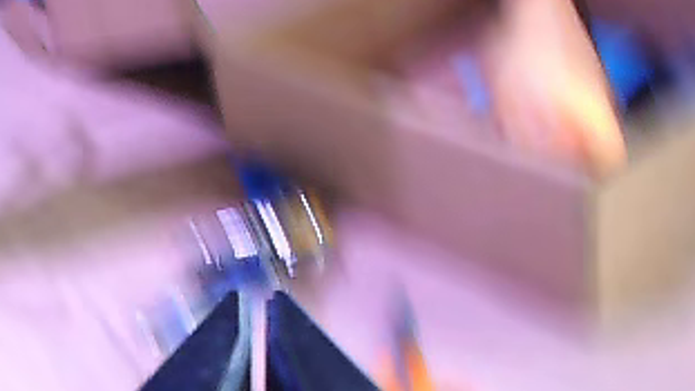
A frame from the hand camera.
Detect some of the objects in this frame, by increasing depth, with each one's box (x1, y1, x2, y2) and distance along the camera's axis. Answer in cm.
1. small metallic blue object: [141, 159, 329, 355], 42.0 cm
2. blue object: [590, 20, 657, 107], 51.2 cm
3. blue object: [454, 54, 492, 116], 55.3 cm

